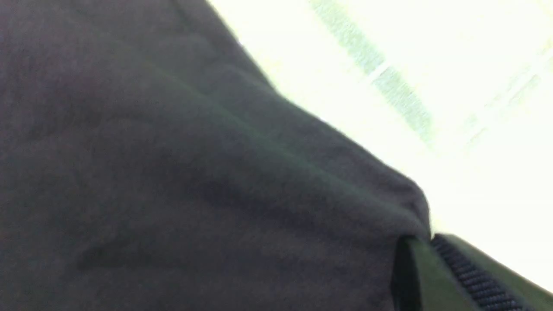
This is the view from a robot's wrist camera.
camera depth of pixel <474, 185> ... 0.159 m
pixel <473, 111> camera distance ... 0.166 m
pixel <65, 231> distance to camera ... 0.145 m
pixel <153, 36> camera distance ... 0.153 m
